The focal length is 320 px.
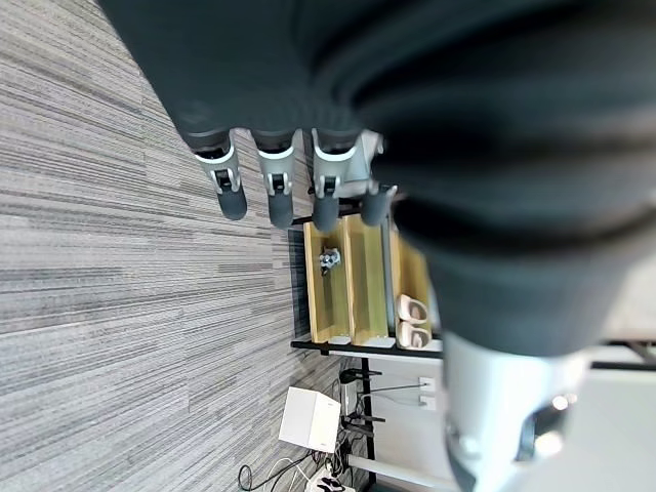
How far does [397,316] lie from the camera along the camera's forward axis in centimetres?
117.3

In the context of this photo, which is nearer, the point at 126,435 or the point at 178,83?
the point at 178,83

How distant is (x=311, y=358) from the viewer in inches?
59.49

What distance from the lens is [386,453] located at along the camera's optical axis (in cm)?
208.5

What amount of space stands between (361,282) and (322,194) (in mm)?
1226

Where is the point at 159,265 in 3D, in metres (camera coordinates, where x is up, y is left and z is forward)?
(0.002, 0.438, 0.807)

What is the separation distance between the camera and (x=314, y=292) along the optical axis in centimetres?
135.8

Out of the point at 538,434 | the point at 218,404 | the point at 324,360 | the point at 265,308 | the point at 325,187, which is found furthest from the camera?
the point at 324,360

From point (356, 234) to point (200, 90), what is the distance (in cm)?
126.9

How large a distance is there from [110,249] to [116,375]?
278mm

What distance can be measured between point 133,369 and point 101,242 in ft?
0.98

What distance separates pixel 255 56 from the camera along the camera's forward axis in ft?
0.20

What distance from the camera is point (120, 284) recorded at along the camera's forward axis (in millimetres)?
720

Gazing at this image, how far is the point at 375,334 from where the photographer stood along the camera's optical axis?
142.2cm

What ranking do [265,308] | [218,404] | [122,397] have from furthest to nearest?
1. [265,308]
2. [218,404]
3. [122,397]

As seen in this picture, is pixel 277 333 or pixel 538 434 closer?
pixel 538 434

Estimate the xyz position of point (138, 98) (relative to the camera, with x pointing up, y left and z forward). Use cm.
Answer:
(40.8, 46.8, 76.8)

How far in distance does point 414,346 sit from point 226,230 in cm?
78.3

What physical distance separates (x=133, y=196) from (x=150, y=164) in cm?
9.9

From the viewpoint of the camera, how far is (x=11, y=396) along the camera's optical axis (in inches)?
21.16

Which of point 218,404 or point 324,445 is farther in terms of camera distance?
point 324,445

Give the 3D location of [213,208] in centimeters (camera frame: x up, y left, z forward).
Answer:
(18.0, 36.6, 98.0)

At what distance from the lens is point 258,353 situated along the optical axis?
45.36 inches
